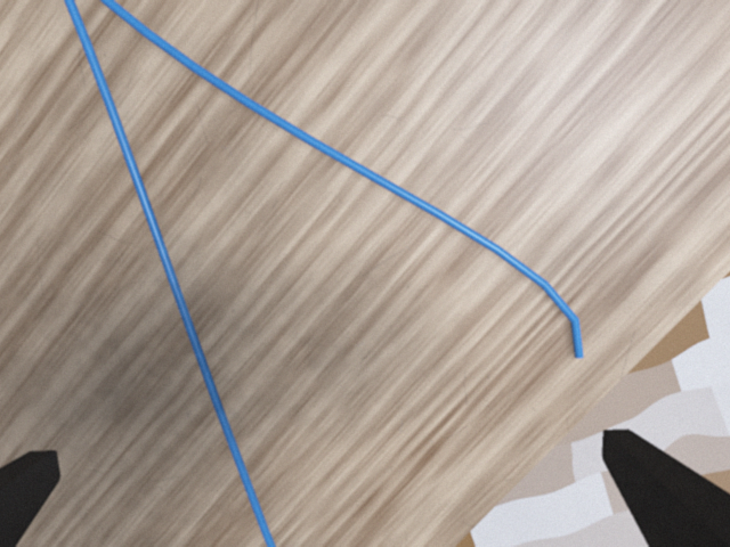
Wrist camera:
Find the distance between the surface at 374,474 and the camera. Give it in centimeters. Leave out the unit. 27.9
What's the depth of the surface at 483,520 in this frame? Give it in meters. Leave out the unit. 0.282
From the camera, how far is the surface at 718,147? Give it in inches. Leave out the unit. 9.7
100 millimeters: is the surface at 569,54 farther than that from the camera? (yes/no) yes
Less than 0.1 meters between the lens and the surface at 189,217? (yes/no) no
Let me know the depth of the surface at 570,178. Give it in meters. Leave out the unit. 0.250
